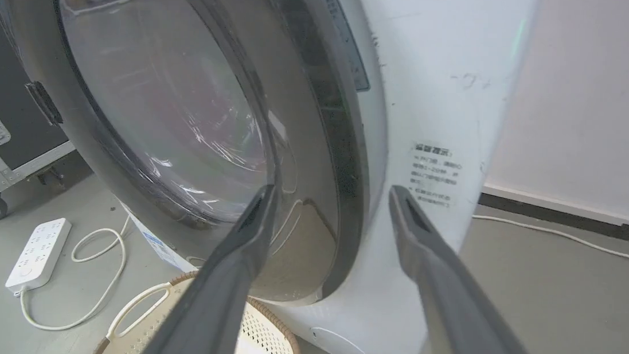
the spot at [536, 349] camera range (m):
0.485
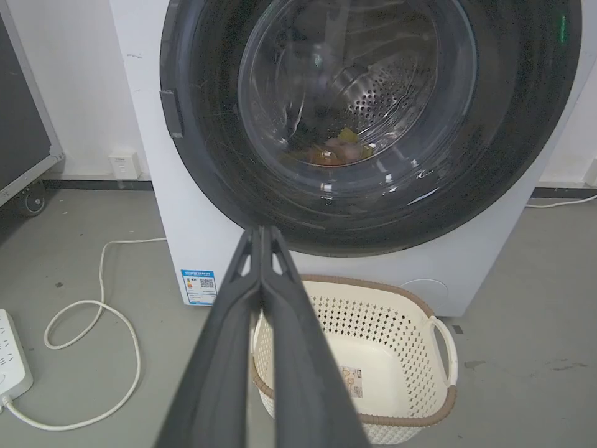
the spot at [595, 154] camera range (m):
1.053
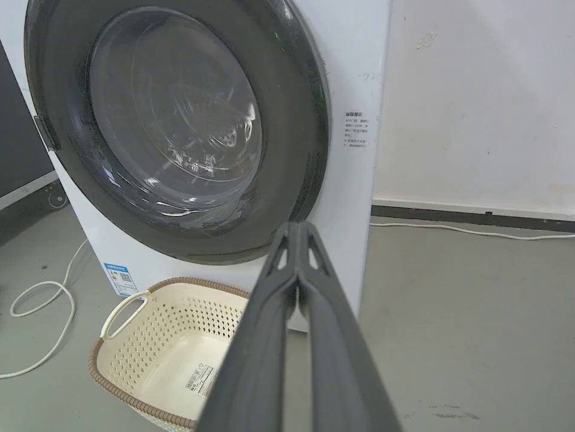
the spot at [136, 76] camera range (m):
0.456
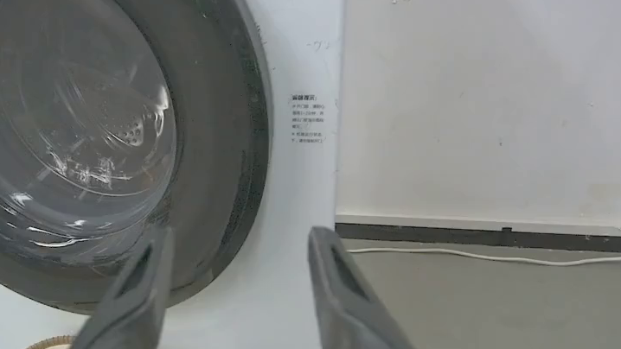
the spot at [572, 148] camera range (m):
0.965
